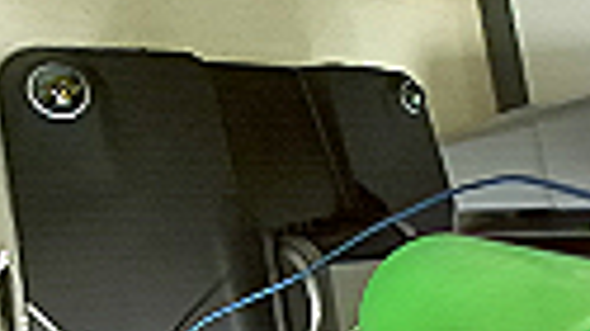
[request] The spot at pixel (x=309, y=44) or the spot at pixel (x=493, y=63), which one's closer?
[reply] the spot at pixel (x=309, y=44)
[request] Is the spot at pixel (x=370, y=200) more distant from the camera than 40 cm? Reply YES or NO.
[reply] YES
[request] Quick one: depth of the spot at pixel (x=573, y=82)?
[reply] 131 cm
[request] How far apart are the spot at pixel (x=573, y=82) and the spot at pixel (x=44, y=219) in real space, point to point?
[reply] 144 cm
